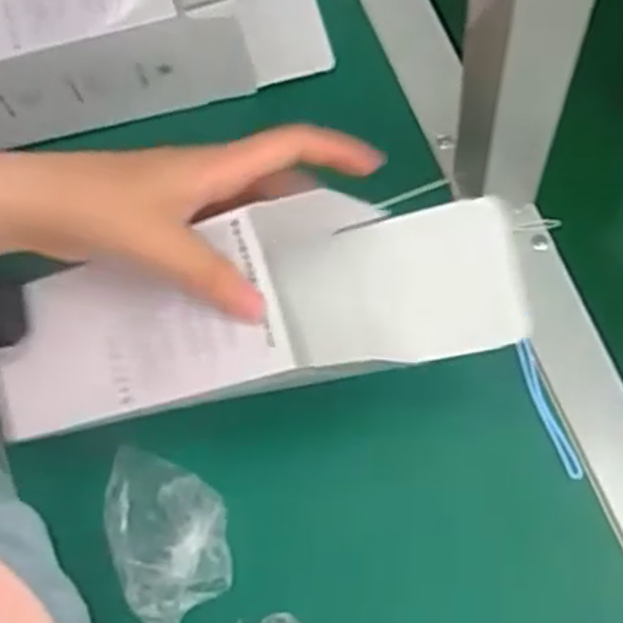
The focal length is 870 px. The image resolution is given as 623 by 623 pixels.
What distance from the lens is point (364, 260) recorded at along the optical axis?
42.9cm

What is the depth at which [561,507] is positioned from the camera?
19.50 inches

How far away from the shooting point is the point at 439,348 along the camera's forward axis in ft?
1.355

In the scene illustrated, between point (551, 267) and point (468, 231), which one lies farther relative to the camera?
point (551, 267)

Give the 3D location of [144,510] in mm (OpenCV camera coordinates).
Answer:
(-89, 109, 491)

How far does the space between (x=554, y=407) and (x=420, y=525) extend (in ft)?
0.356

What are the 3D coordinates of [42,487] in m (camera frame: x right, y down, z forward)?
(-0.146, 0.099, 0.508)

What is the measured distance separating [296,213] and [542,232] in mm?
165

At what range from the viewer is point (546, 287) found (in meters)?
0.525

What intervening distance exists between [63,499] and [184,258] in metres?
0.207

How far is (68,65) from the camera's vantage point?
528mm

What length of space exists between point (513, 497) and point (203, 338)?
227 millimetres

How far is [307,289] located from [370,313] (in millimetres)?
38

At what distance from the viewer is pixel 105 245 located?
375 millimetres

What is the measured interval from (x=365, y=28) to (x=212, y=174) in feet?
0.875

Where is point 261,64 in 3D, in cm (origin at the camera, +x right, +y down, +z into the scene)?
(-3.0, -15.8, 57.9)

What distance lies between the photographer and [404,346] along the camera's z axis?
421 mm

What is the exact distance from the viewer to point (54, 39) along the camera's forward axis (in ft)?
1.694

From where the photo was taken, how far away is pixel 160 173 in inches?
14.56
